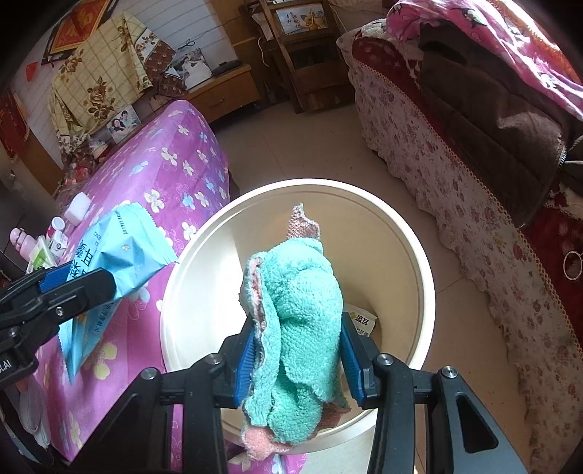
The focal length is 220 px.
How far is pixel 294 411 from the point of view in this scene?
0.279 feet

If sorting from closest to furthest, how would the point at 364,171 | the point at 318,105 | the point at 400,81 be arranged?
the point at 400,81 < the point at 364,171 < the point at 318,105

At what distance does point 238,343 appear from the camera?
8.8 cm

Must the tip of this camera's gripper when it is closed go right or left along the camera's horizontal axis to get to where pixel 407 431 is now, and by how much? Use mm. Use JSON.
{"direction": "right", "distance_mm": 30}

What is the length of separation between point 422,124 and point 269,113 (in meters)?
1.260

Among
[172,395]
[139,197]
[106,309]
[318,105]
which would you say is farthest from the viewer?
[318,105]

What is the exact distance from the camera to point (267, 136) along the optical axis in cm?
109.2

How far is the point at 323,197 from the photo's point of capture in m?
0.235

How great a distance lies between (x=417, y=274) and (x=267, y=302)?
0.122 meters

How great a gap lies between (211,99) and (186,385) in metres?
1.488

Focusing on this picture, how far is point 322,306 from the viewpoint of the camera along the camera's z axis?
0.103m

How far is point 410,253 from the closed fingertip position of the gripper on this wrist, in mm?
108

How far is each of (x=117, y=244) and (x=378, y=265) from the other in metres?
0.243

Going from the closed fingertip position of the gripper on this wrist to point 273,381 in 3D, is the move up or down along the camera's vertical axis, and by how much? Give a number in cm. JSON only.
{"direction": "down", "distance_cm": 2.0}

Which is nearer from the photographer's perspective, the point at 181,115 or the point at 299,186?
the point at 299,186

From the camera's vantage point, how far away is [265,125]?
1182 millimetres

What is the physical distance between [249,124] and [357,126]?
2.464 feet

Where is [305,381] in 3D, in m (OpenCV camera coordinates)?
(0.004, 0.055, 0.088)

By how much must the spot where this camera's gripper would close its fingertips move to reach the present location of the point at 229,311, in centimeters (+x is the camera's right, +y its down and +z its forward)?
(-9.7, 4.2, 17.8)

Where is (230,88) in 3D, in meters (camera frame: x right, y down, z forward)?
(-0.392, -1.021, 1.030)

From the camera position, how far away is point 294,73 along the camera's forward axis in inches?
34.72

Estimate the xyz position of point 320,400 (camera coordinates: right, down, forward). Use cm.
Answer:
(1.2, 6.8, 9.0)

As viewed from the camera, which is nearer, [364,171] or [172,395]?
[172,395]

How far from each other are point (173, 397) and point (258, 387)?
3.8 centimetres

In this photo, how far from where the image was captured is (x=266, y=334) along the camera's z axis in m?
0.092

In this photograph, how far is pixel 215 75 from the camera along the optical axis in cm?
106.1
